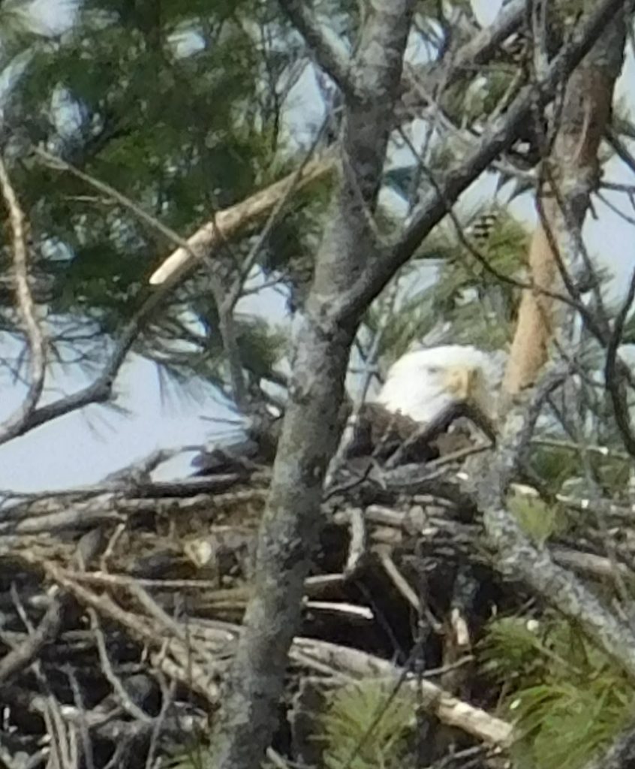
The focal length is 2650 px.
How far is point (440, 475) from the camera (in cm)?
282.3
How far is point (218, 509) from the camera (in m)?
2.935
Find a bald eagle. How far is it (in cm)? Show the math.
Position in the image: (398, 411)
Edges: (197, 474), (501, 377)
Apparent size = √((501 − 197)² + (474 − 377)²) = 319 px
Real size ≈ 38.0 cm
Distance = focal length × real size ÷ apparent size = 2650 × 38.0 ÷ 319 = 315.7 cm
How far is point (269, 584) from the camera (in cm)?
227.2
